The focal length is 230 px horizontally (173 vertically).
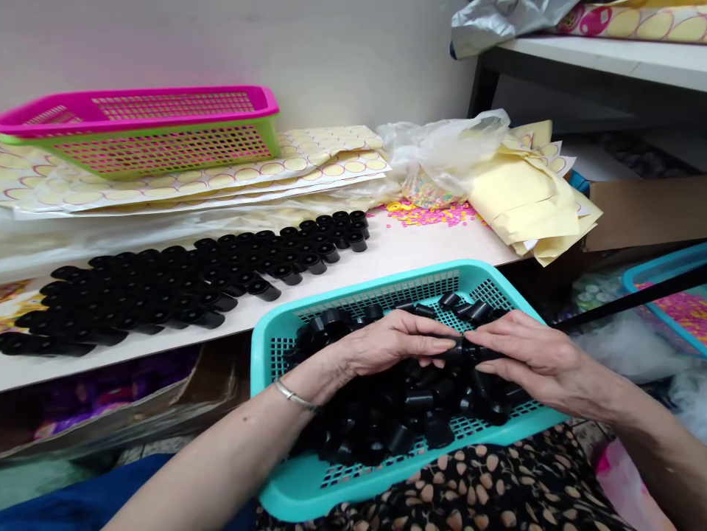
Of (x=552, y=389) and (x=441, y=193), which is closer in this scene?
(x=552, y=389)

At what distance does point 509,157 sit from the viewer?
0.411 meters

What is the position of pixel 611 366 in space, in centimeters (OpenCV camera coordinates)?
(54.2, 29.0, 38.7)

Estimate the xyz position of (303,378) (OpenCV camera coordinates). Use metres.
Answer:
(-0.042, 0.134, 0.227)

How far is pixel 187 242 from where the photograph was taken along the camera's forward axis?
1.600 feet

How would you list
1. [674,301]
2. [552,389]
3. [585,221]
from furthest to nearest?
[674,301]
[585,221]
[552,389]

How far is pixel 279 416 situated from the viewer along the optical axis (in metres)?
0.217

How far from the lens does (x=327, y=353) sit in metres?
0.230

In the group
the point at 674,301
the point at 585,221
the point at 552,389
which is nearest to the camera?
the point at 552,389

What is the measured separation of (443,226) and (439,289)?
171mm

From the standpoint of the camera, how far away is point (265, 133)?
1.489 feet

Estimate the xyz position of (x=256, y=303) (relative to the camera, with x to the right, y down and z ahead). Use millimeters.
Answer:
(-144, 78, 413)

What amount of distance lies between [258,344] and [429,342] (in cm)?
22.2

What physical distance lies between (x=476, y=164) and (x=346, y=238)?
1.149ft

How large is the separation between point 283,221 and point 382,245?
190 mm

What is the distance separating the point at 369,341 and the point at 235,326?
0.834ft

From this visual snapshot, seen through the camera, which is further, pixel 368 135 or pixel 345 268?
pixel 368 135

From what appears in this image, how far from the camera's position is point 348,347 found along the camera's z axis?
8.74 inches

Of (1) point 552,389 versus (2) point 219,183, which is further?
(2) point 219,183

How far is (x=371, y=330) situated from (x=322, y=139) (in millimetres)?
525

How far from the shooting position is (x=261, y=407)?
0.224 meters

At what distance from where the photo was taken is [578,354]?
13.7 cm

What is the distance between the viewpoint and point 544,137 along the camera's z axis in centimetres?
37.9
